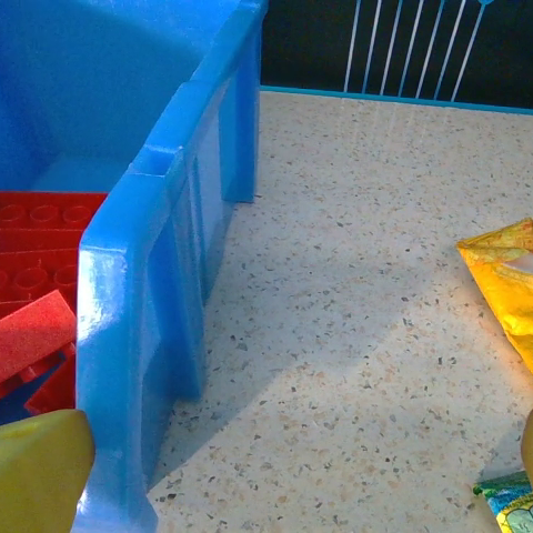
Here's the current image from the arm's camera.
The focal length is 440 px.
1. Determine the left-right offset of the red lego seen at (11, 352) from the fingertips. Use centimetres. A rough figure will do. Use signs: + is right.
-10
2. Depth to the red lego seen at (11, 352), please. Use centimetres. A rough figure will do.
15
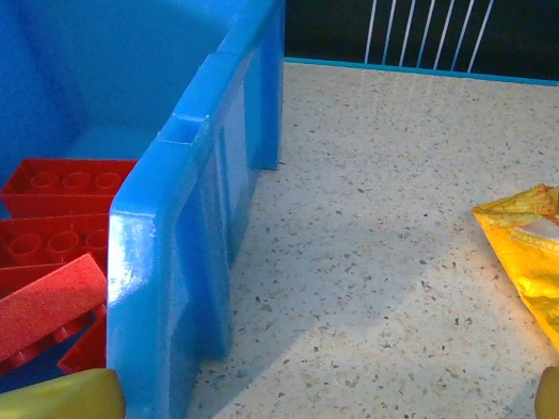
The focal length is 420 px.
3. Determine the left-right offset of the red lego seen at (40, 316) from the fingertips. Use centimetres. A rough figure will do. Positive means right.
-10
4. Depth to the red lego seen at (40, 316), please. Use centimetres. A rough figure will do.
15
